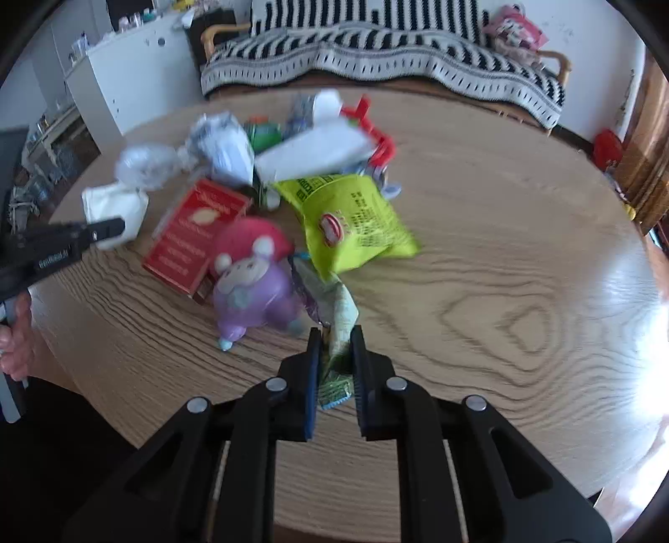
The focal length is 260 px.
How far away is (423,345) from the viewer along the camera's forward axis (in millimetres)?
149

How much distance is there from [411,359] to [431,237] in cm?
9.7

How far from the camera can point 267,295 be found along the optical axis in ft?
0.434

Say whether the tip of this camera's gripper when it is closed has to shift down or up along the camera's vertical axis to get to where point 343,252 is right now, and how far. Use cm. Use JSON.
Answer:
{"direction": "up", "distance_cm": 4.8}

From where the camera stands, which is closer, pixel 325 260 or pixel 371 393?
pixel 371 393

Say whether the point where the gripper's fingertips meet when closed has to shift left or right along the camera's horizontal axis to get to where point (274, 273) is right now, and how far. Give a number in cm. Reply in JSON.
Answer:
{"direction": "left", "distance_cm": 3.4}

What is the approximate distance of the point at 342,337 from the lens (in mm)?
108

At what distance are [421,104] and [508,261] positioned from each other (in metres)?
0.301

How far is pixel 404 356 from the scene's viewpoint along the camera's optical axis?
147 mm

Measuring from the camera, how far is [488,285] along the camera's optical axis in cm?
16.6

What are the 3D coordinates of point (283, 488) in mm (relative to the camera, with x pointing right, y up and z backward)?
(-30, -125, -108)

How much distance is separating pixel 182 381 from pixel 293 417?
0.126 metres

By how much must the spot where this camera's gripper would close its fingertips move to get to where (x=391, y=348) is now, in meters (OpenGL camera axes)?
(0.033, -0.009, -0.021)

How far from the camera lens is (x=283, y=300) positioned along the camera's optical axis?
0.444 ft

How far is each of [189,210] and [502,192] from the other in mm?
293

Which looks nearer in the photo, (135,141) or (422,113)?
(422,113)

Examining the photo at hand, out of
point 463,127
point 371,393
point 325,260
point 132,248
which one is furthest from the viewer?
point 463,127

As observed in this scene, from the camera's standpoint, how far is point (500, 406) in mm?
122

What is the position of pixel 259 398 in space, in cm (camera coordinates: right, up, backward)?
(-2.3, -3.8, -6.8)

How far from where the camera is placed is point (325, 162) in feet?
0.617

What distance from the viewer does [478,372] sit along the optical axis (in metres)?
0.136

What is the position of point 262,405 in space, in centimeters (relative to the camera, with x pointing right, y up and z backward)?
(-2.1, -3.8, -6.6)

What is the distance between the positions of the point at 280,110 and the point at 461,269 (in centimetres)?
34.4

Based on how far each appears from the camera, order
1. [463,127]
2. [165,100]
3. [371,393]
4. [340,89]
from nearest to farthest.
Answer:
[371,393] < [463,127] < [340,89] < [165,100]

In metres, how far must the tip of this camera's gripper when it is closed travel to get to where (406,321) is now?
0.053

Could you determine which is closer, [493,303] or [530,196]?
[493,303]

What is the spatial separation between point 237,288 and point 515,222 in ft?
0.782
